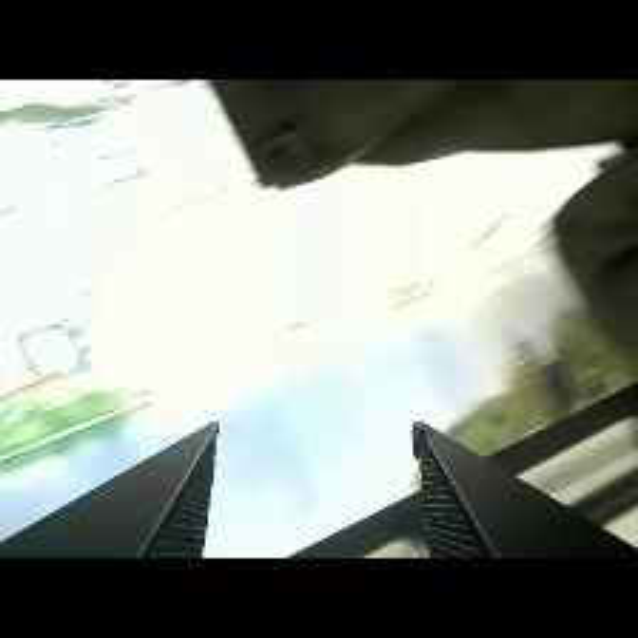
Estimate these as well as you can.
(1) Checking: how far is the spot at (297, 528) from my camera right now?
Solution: ~15 inches
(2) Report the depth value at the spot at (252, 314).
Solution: ~16 inches
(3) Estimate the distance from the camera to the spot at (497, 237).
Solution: ~17 inches
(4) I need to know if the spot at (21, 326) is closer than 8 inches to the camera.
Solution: no
